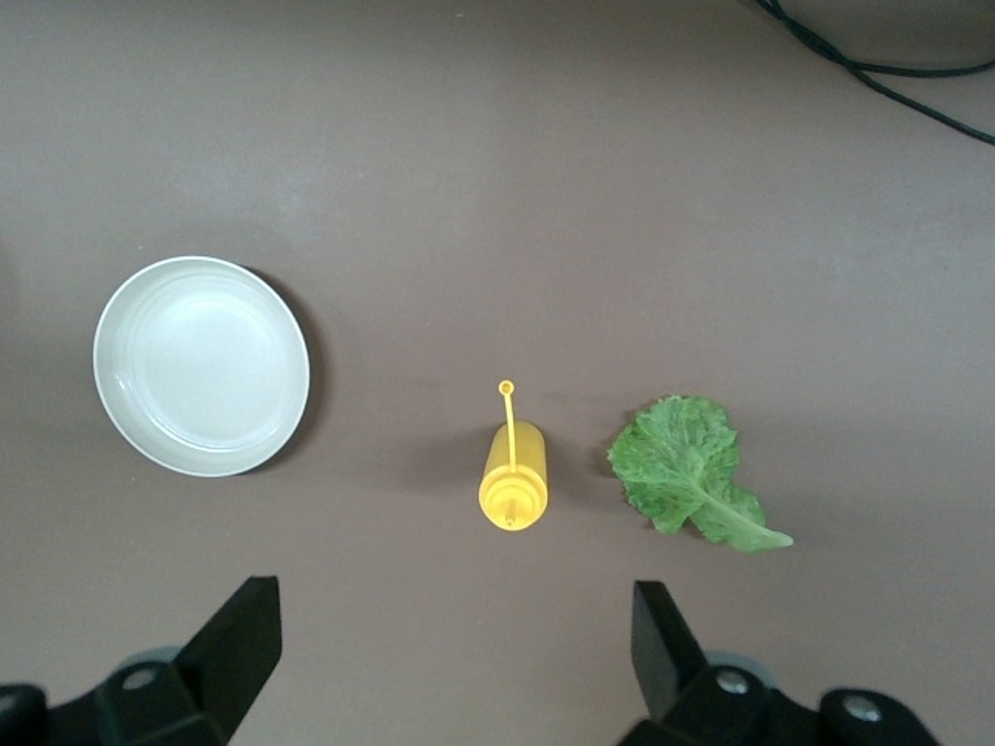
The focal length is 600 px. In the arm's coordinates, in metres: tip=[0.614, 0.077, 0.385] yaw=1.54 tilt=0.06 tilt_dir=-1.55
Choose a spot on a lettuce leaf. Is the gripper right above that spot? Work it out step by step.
Lettuce leaf: pixel (675, 459)
Going straight down, the gripper lands at: (508, 397)
Gap right in the image ≈ 0.145 m
Gap up in the image ≈ -0.059 m
Image right, in the arm's axes = (cos(yaw), sin(yaw)) = (cos(1.54), sin(1.54)) = (0.031, 1.000)
Image up, in the arm's axes = (-sin(yaw), cos(yaw)) = (-1.000, 0.031)
Move = gap right * image right + gap up * image up = 0.145 * (0.031, 1.000) + (-0.059) * (-1.000, 0.031) = (0.063, 0.143) m
Goal = tip + move = (0.614, 0.077) + (0.063, 0.143) = (0.677, 0.220) m
Length of the move = sqrt(0.063^2 + 0.143^2) = 0.156 m
Lined up (within 0.02 m)? 0.156 >= 0.02, so no
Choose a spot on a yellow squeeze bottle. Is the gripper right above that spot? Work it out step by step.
Yellow squeeze bottle: pixel (513, 488)
Going straight down, the gripper lands at: (508, 397)
Gap right in the image ≈ 0.007 m
Gap up in the image ≈ -0.045 m
Image right, in the arm's axes = (cos(yaw), sin(yaw)) = (cos(1.54), sin(1.54)) = (0.031, 1.000)
Image up, in the arm's axes = (-sin(yaw), cos(yaw)) = (-1.000, 0.031)
Move = gap right * image right + gap up * image up = 0.007 * (0.031, 1.000) + (-0.045) * (-1.000, 0.031) = (0.045, 0.006) m
Goal = tip + move = (0.614, 0.077) + (0.045, 0.006) = (0.659, 0.083) m
Length of the move = sqrt(0.045^2 + 0.006^2) = 0.045 m
Lined up (within 0.02 m)? 0.045 >= 0.02, so no
